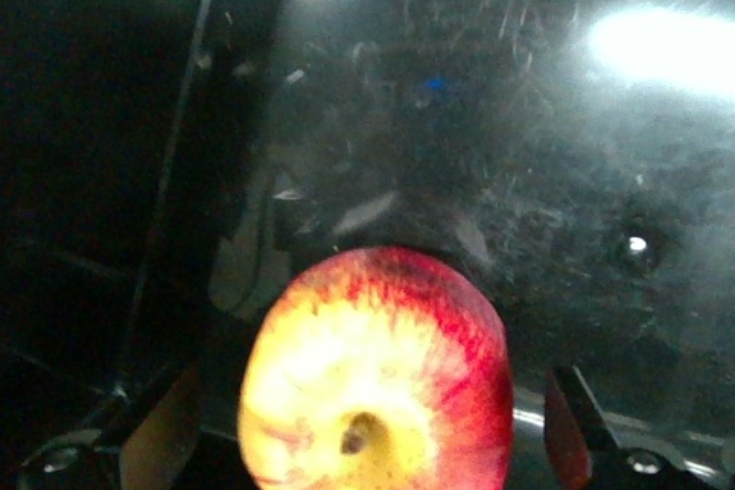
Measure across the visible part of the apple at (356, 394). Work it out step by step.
Real size ≈ 6.5 cm
Edge pixels: (241, 394), (512, 394)
Apparent size = 512 - 241 = 271 px
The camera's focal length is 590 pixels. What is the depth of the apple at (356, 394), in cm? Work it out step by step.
Depth = focal length · real size / apparent size = 590 · 6.5 / 271 = 14.2 cm
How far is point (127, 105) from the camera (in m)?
0.160
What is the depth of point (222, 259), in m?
0.197
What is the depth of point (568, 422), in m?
0.129
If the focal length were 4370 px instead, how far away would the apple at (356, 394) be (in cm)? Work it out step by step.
Depth = focal length · real size / apparent size = 4370 · 6.5 / 271 = 104.8 cm
